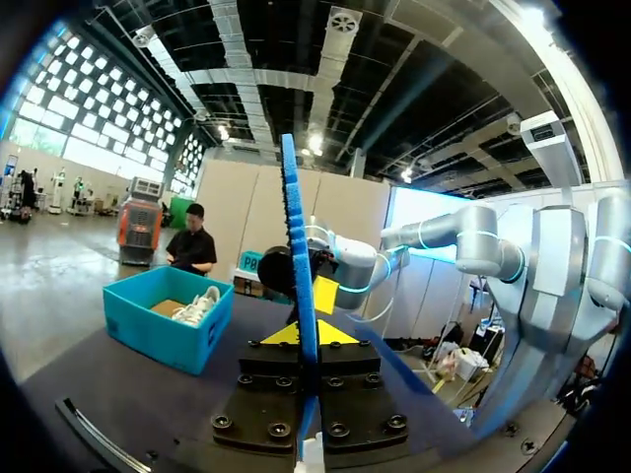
Question: Taking depth into account, what's the distance between the spot at pixel (x=402, y=181) and the spot at pixel (x=446, y=296)?
1. 3.04 meters 2. 0.89 meters 3. 1.65 meters 4. 5.61 meters
Answer: 4.

Question: Taking depth into account, what's the distance between the spot at pixel (x=304, y=249) and the spot at pixel (x=422, y=170)?
1. 11.08 meters 2. 7.33 meters
Answer: 2.

Question: Taking depth into account, what's the distance between the spot at pixel (x=137, y=267) and the spot at pixel (x=137, y=265)?
1. 0.03 meters 2. 0.06 meters
Answer: 2.

Question: Range to the spot at pixel (x=446, y=296)?
1. 10.36 meters 2. 2.31 meters 3. 4.89 meters 4. 1.09 meters
Answer: 2.

Question: What's the camera's distance to the spot at pixel (x=137, y=267)?
1. 1.25 meters 2. 2.62 meters 3. 1.81 meters
Answer: 2.

Question: How far is the spot at pixel (x=402, y=181) from where the picture was taken?
1. 6.88 meters 2. 9.90 meters
Answer: 1.

Question: How far is the spot at pixel (x=169, y=182) from me, looking through this camera?
1. 2.08 meters 2. 1.26 meters 3. 3.45 meters 4. 5.72 meters
Answer: 4.

Question: quick check: the spot at pixel (x=422, y=170) or the spot at pixel (x=304, y=249) closer to cam?
1. the spot at pixel (x=422, y=170) 2. the spot at pixel (x=304, y=249)
Answer: 2.

